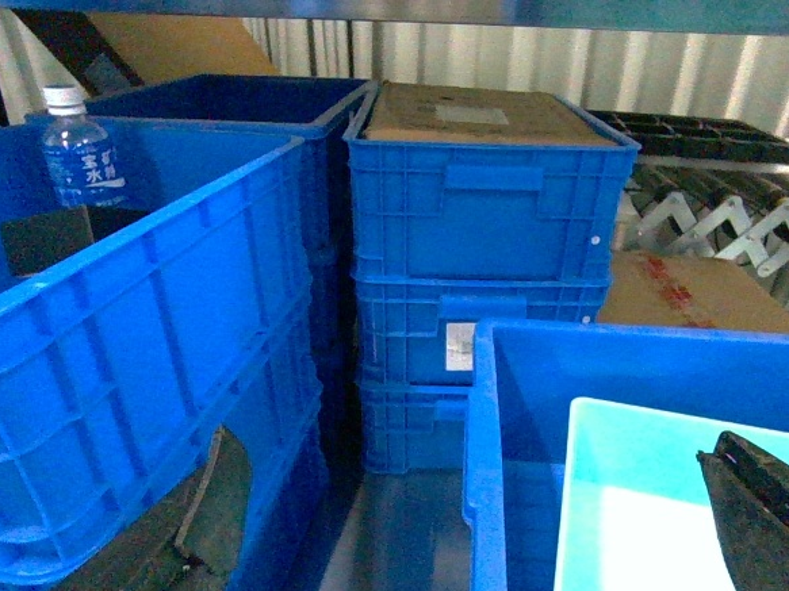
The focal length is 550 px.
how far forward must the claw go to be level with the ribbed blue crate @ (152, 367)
0.225 m
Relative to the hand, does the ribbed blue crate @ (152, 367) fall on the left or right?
Left
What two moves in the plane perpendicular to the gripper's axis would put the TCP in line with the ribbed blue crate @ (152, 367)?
Left by 0.193 m, then down by 0.128 m
